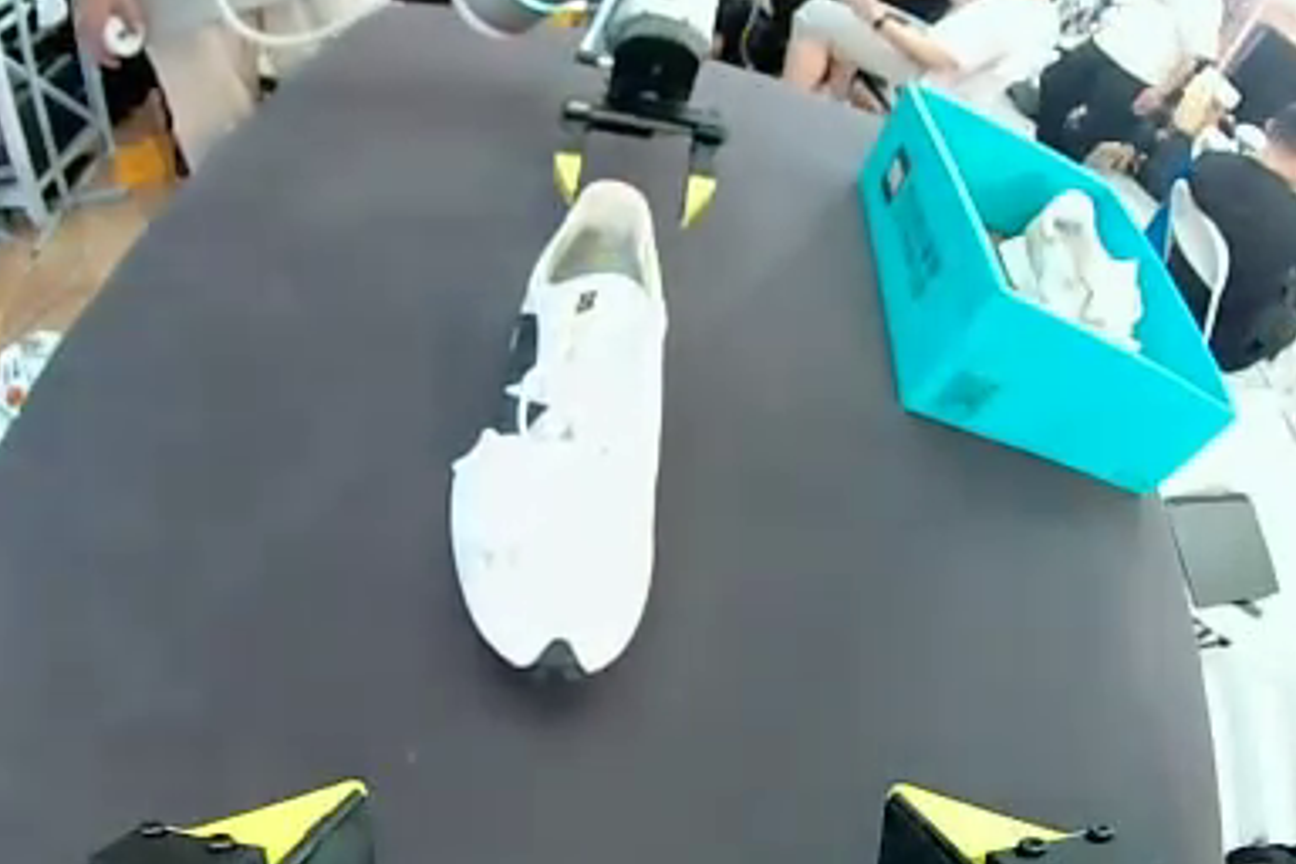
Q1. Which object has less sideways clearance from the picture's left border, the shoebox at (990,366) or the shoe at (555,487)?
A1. the shoe

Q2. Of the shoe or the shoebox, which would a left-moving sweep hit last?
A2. the shoe

